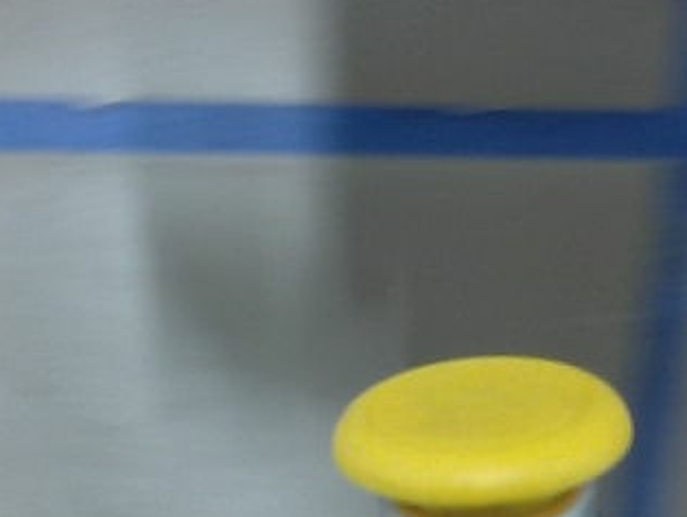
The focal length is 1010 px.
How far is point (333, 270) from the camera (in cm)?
21.8
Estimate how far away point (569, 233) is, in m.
0.22
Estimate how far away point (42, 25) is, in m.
0.20
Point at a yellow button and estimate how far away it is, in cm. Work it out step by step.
Pixel: (467, 432)
Endpoints: (335, 433), (631, 433)
Size in the image = 631 - 335 = 296 px
Physical size: about 4.0 cm
Distance = focal length * physical size / size in the image = 1010 * 4.0 / 296 = 13.6 cm
